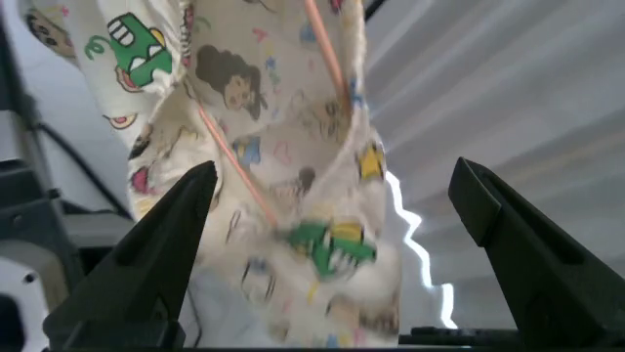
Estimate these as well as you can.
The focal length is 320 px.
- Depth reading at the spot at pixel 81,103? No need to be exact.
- ~1003 millimetres.
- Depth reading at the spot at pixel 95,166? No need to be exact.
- ~971 millimetres.
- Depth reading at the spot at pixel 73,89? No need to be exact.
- ~1006 millimetres.
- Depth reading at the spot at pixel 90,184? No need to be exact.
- ~949 millimetres.
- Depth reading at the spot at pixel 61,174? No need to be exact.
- ~931 millimetres.
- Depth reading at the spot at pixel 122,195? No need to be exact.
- ~976 millimetres.
